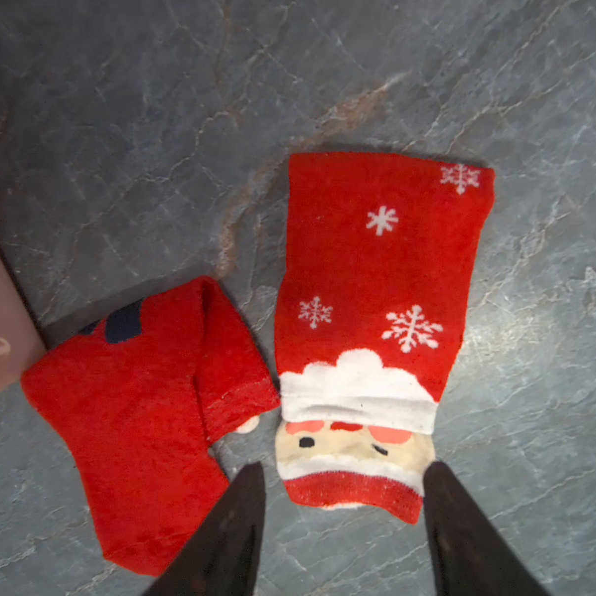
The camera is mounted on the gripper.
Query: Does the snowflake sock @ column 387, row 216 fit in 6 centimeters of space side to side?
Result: nope
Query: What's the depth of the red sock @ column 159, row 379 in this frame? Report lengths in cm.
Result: 15.3 centimeters
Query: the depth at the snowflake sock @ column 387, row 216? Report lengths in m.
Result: 0.134 meters
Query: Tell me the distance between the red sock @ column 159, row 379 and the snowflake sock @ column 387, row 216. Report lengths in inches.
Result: 4.8 inches
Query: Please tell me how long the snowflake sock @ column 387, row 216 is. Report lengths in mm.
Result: 158 millimeters
